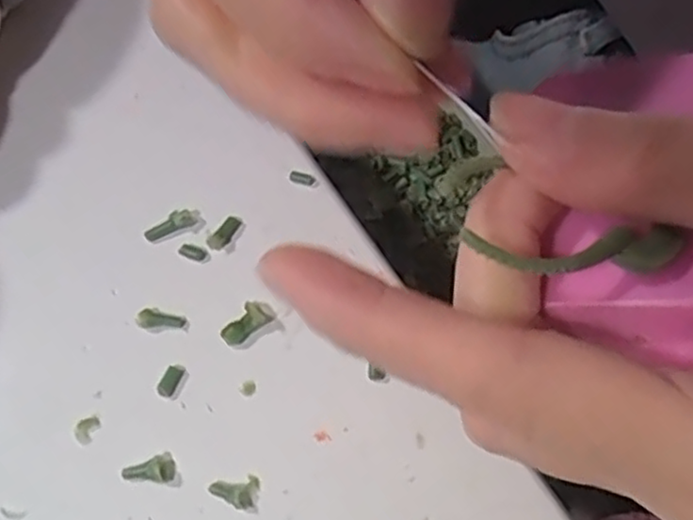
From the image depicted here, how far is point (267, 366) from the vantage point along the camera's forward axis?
0.580ft

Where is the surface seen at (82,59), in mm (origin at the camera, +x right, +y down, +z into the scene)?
(-79, -60, 212)

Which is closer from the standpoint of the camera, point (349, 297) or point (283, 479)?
point (349, 297)

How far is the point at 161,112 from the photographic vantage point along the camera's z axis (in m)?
0.205

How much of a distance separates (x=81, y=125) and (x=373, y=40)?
124mm

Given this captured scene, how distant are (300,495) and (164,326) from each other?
0.175ft

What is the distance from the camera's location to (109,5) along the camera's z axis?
0.220 metres

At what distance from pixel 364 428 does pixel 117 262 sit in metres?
0.077

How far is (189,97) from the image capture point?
0.206m

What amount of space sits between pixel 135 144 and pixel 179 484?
9.4 centimetres

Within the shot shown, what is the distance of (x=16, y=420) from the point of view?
169mm

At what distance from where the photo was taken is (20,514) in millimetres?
162

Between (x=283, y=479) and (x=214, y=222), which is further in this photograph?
(x=214, y=222)

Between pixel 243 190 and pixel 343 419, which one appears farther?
pixel 243 190

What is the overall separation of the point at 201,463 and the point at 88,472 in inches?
1.03

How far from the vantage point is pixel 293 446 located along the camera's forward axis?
169mm

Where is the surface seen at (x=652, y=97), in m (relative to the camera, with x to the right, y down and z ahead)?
(0.065, -0.034, 0.150)

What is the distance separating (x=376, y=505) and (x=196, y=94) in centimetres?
12.4

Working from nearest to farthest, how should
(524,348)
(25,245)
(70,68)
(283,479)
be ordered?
(524,348)
(283,479)
(25,245)
(70,68)

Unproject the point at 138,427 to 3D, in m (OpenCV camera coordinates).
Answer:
(-0.050, 0.040, 0.170)

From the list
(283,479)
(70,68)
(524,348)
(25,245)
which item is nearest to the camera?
(524,348)

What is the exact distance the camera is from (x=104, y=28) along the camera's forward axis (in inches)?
8.53

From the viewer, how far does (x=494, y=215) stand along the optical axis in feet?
0.408
